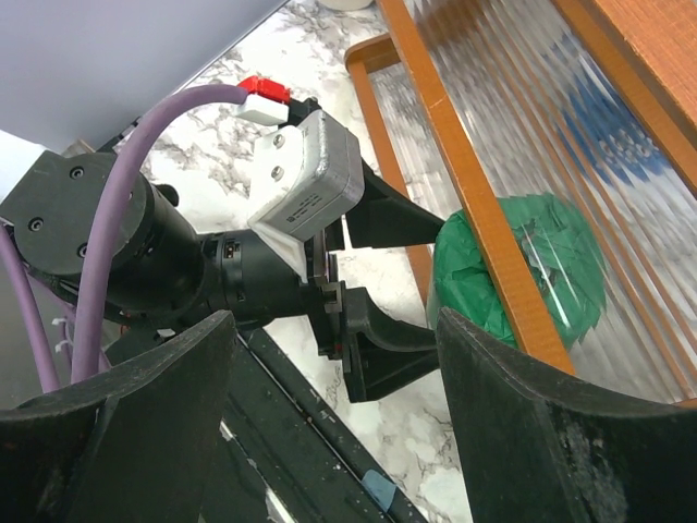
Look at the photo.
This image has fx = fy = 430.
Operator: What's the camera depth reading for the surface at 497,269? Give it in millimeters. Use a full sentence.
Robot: Measured from the camera, the surface at 497,269 is 248 millimeters away.
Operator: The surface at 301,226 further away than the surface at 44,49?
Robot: no
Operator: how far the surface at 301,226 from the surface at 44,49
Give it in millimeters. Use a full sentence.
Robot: From the surface at 301,226 to the surface at 44,49 it is 591 millimeters.
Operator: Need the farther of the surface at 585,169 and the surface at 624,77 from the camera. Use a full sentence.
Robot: Comparing the surface at 585,169 with the surface at 624,77, the object at greater depth is the surface at 585,169.
